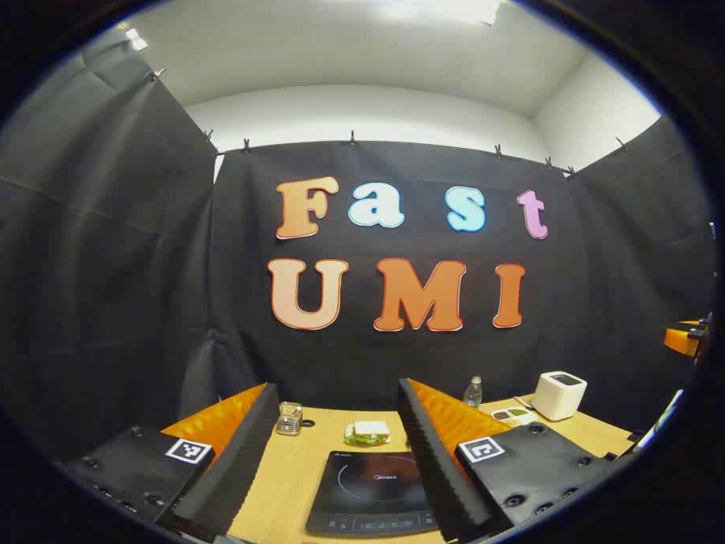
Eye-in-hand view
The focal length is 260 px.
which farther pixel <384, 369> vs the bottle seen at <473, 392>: pixel <384, 369>
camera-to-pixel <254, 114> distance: 1199 mm
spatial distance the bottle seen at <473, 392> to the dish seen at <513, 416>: 252 mm
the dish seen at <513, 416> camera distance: 646 mm
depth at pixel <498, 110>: 1311 mm
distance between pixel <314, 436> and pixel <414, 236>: 917 mm
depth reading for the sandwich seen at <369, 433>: 605 mm
